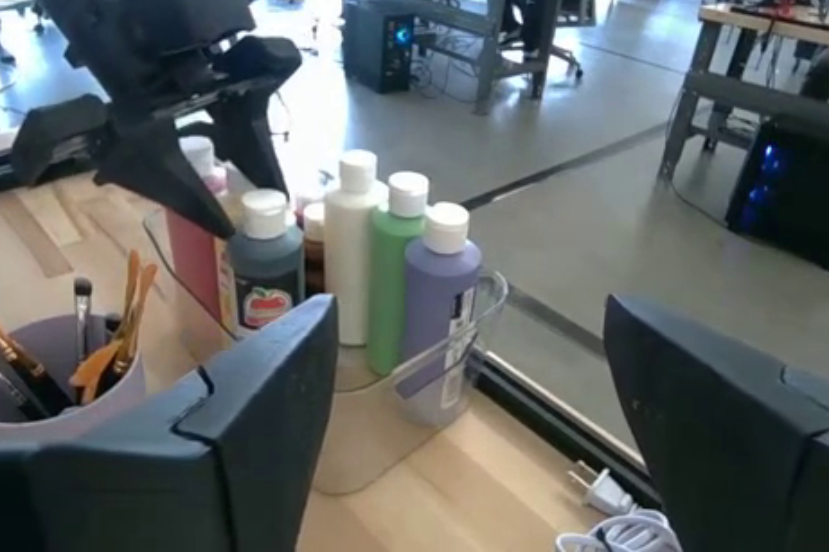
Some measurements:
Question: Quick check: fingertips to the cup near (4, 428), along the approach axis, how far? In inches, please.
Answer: 4.2 in

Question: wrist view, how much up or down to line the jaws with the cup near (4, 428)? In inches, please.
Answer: down: 4.5 in

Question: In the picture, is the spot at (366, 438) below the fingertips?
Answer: yes

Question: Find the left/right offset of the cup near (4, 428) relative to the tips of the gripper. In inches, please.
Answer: left: 7.6 in

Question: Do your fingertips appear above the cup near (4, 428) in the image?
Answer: yes

